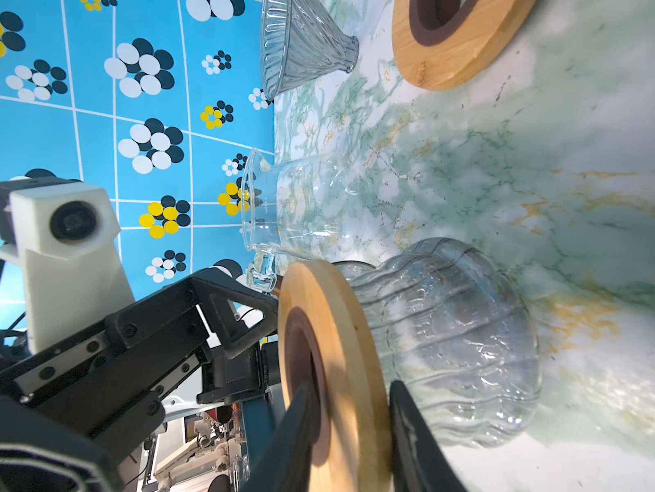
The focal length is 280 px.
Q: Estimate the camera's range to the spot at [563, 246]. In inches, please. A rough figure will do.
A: Measured from the camera, the spot at [563, 246] is 5 inches away.
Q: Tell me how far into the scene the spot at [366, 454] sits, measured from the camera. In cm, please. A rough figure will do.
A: The camera is separated from the spot at [366, 454] by 8 centimetres.
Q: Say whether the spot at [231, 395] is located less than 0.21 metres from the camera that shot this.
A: No.
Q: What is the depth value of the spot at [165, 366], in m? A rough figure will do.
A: The estimated depth of the spot at [165, 366] from the camera is 0.20 metres.
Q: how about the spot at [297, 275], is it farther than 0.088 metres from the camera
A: Yes.
